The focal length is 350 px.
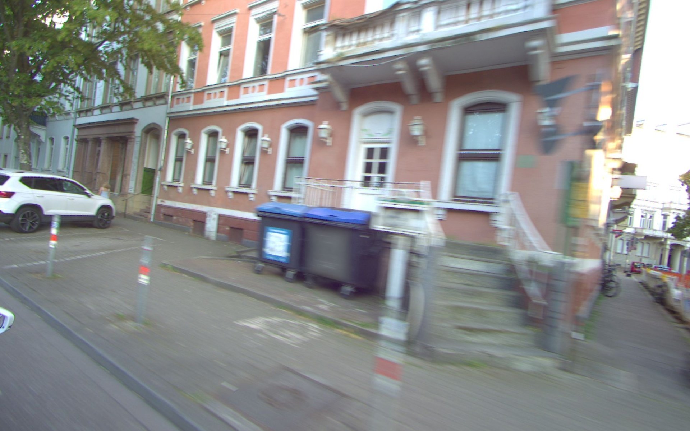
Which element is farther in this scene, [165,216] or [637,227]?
[637,227]

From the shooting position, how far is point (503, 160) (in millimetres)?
6941

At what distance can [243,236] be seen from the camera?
1219cm

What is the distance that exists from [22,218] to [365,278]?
378 inches

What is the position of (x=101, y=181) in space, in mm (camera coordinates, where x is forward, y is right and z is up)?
(19258, -13298, 2305)

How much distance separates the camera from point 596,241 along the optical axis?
8.97m

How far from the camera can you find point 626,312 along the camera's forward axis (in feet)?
33.0

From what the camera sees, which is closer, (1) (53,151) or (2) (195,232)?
(2) (195,232)

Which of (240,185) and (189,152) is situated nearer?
(240,185)

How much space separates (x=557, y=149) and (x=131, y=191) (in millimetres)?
18220

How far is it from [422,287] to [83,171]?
966 inches

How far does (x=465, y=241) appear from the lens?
22.6 feet

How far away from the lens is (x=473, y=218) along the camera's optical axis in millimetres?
7203

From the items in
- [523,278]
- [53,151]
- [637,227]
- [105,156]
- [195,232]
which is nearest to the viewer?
[523,278]

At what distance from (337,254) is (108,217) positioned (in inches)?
413

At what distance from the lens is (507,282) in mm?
5077

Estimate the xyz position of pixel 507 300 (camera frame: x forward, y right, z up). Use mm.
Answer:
(4841, 2191, -983)

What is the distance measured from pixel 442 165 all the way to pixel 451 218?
114cm

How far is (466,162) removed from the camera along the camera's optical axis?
25.0 feet

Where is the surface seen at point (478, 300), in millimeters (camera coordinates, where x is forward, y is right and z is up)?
(4832, 1792, -980)

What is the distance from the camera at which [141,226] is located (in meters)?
14.0

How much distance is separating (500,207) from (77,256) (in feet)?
28.0

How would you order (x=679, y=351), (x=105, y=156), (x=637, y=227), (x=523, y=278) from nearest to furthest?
(x=523, y=278), (x=679, y=351), (x=105, y=156), (x=637, y=227)
